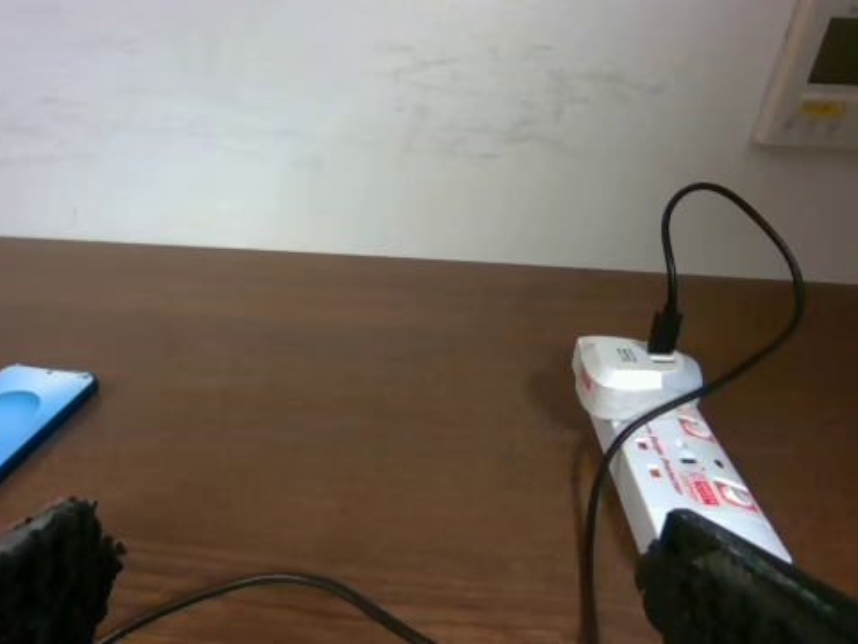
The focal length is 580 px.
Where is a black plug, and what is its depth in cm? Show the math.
Location: (667, 321)
Edge pixels: (659, 352), (671, 302)
Size in pixels = sqrt((671 - 659)^2 + (352 - 302)^2) = 51 px
Actual size: about 3.2 cm
Distance from the camera = focal length * actual size / size in pixels = 580 * 3.2 / 51 = 36.4 cm
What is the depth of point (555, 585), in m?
0.282
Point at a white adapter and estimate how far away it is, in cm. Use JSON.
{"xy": [671, 467], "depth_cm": 31.9}
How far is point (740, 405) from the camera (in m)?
0.419
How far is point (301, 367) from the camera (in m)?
0.441
